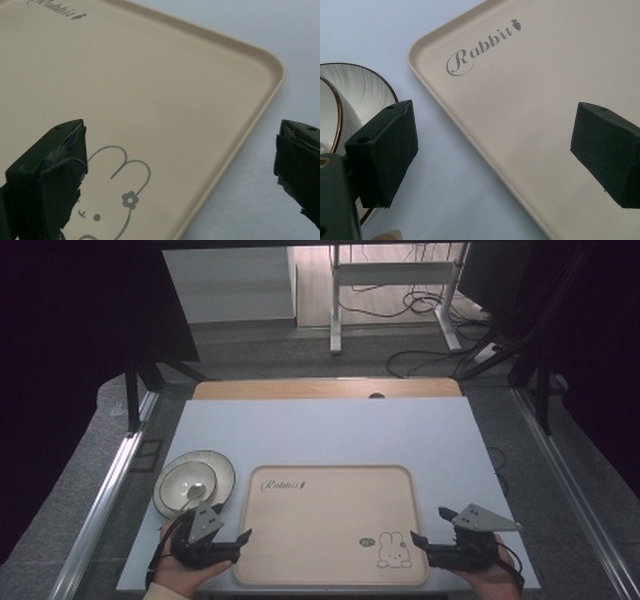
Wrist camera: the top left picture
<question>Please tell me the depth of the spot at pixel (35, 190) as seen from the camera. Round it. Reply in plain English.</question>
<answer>The spot at pixel (35, 190) sits 6 cm from the camera.</answer>
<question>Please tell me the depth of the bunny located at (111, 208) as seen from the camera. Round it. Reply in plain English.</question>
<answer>The bunny located at (111, 208) sits 17 cm from the camera.</answer>
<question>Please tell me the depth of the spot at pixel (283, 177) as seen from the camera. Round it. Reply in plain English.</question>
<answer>The spot at pixel (283, 177) sits 9 cm from the camera.</answer>
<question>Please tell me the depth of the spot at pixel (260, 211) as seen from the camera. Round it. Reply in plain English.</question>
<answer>The spot at pixel (260, 211) sits 16 cm from the camera.</answer>
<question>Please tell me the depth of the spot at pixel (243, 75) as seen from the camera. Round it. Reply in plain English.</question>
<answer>The spot at pixel (243, 75) sits 24 cm from the camera.</answer>
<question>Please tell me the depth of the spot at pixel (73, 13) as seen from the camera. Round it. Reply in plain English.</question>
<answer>The spot at pixel (73, 13) sits 32 cm from the camera.</answer>
